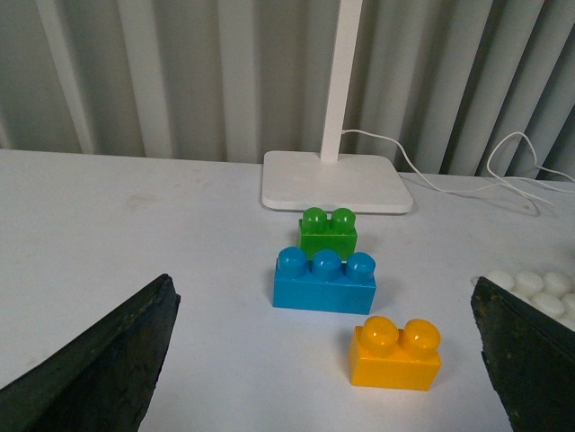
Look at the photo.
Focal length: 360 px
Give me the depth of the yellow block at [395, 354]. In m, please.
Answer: 0.270 m
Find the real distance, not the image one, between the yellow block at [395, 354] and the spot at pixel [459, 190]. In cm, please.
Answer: 41.2 cm
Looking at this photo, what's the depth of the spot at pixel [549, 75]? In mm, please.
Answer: 536 mm
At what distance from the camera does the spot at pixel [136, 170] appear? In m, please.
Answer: 0.600 m
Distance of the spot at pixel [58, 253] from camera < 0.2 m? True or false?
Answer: False
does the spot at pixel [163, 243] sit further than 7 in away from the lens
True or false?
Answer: True
